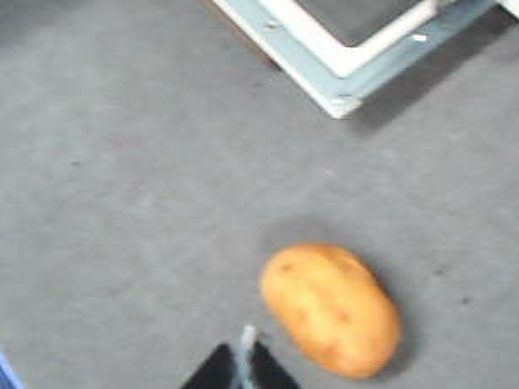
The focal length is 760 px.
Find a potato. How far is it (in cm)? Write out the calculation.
Pixel: (318, 288)
Edges: (287, 246), (379, 370)
Size in the image = √((379 − 287)² + (370 − 246)²) = 154 px
Physical size ≈ 9.0 cm
Distance = focal length × physical size ÷ size in the image = 760 × 9.0 ÷ 154 = 44.4 cm
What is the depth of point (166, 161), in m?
0.54
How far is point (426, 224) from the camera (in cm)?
51.1
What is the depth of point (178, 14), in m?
0.59
